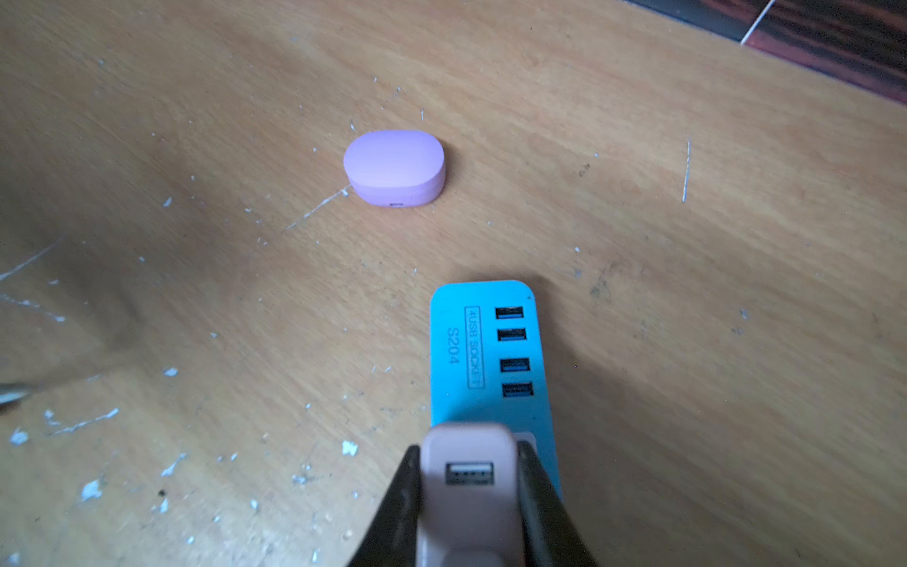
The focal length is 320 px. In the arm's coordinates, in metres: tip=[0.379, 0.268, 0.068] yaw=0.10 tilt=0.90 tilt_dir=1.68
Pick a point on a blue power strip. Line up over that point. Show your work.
Blue power strip: at (489, 384)
Where the gripper would land: (461, 461)
Gap right in the image: about 0.012 m
Gap up in the image: about 0.025 m
Image right, in the arm's axes = (cos(yaw), sin(yaw)) = (cos(0.10), sin(0.10)) = (0.995, 0.100)
Image up, in the arm's axes = (-sin(yaw), cos(yaw)) = (-0.100, 0.995)
Move = gap right * image right + gap up * image up = 0.012 * (0.995, 0.100) + 0.025 * (-0.100, 0.995) = (0.009, 0.026) m
Goal = tip + move = (0.379, 0.268) + (0.009, 0.026) = (0.388, 0.294) m
Distance to move = sqrt(0.009^2 + 0.026^2) = 0.028 m
Lined up before moving (within 0.02 m)? 0.028 >= 0.02, so no
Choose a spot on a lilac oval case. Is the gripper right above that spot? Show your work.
Lilac oval case: at (395, 166)
Where the gripper would land: (461, 461)
Gap right in the image: about -0.039 m
Gap up in the image: about 0.140 m
Image right, in the arm's axes = (cos(yaw), sin(yaw)) = (cos(0.10), sin(0.10)) = (0.995, 0.100)
Image up, in the arm's axes = (-sin(yaw), cos(yaw)) = (-0.100, 0.995)
Move = gap right * image right + gap up * image up = -0.039 * (0.995, 0.100) + 0.140 * (-0.100, 0.995) = (-0.053, 0.135) m
Goal = tip + move = (0.379, 0.268) + (-0.053, 0.135) = (0.326, 0.403) m
Distance to move = sqrt((-0.053)^2 + 0.135^2) = 0.145 m
Lined up (within 0.02 m)? 0.145 >= 0.02, so no
